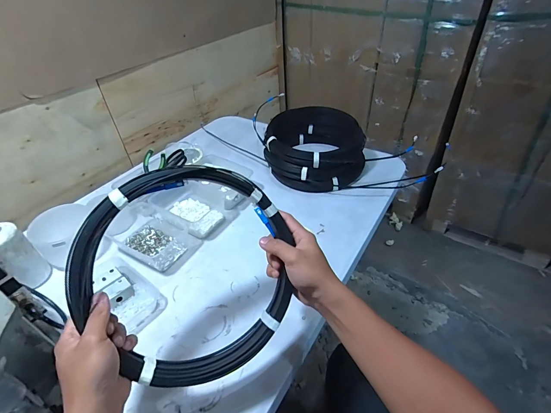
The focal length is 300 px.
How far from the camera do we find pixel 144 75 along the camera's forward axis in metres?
1.04

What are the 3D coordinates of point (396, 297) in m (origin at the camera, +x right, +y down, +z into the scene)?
(0.551, 0.415, 1.364)

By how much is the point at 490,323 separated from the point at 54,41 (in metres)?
1.77

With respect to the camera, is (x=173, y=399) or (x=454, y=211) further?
(x=454, y=211)

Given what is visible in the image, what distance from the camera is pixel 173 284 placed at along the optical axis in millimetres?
628

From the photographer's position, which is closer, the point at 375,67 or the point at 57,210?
the point at 57,210

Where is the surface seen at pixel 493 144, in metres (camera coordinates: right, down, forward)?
(0.883, -0.252, 1.213)

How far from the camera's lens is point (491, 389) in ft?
3.43

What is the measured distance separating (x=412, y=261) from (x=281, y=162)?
105.0 centimetres

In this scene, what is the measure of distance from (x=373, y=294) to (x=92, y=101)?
132.7cm

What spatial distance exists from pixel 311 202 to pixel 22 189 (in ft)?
2.64

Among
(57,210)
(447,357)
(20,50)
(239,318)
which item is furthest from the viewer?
(447,357)

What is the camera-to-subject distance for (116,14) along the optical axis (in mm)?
893

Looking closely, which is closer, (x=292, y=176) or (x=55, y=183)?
(x=292, y=176)

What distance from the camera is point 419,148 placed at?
146.0 cm

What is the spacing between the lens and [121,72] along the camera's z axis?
96.8cm

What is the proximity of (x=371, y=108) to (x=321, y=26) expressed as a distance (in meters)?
0.45

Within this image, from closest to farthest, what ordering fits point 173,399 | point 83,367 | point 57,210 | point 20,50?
point 83,367, point 173,399, point 57,210, point 20,50

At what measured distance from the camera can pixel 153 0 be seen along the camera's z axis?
3.157ft

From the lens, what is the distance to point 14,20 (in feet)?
2.30

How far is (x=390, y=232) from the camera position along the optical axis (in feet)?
5.42

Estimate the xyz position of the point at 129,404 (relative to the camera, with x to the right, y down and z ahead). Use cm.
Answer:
(-22.7, 30.9, 46.7)

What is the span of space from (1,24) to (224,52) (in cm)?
76.2
